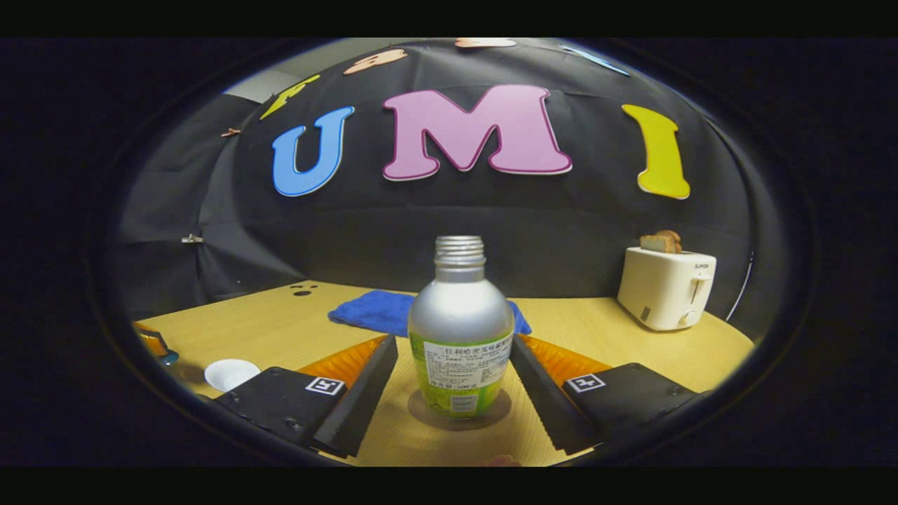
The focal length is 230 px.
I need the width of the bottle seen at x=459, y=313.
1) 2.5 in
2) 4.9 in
1) 2.5 in
